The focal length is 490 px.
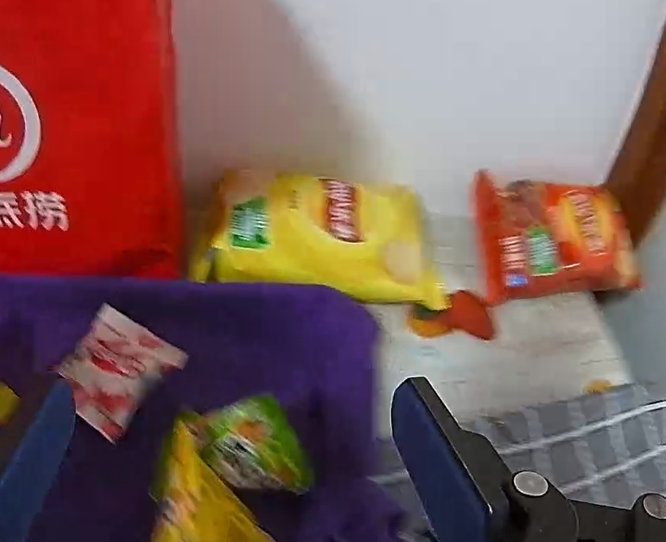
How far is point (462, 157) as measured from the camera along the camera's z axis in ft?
1.458

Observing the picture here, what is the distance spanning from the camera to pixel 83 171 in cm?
24.4

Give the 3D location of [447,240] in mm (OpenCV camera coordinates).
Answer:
(109, -27, 456)

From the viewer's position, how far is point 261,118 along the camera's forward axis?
378mm

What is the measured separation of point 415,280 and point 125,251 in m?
0.210

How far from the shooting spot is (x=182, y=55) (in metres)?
0.327

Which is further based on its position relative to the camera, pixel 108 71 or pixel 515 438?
pixel 515 438

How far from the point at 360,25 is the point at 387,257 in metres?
0.178

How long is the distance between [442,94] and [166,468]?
0.352 metres

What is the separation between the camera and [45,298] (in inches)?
11.57

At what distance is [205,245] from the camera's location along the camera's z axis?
338 mm

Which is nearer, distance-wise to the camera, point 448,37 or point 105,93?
point 105,93

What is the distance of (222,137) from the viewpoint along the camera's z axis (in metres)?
0.382

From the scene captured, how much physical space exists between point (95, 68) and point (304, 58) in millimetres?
187

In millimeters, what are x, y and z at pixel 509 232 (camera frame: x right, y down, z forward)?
(156, -32, 412)

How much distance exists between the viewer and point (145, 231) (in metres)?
0.283

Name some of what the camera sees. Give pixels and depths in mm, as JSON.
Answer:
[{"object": "red paper bag", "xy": [0, 84], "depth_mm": 195}, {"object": "yellow chip bag", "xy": [319, 234], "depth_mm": 358}, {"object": "yellow-green packet", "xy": [217, 485], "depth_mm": 193}, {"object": "orange chip bag", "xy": [552, 234], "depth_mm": 420}]

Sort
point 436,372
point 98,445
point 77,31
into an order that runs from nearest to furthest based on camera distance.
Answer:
1. point 77,31
2. point 98,445
3. point 436,372
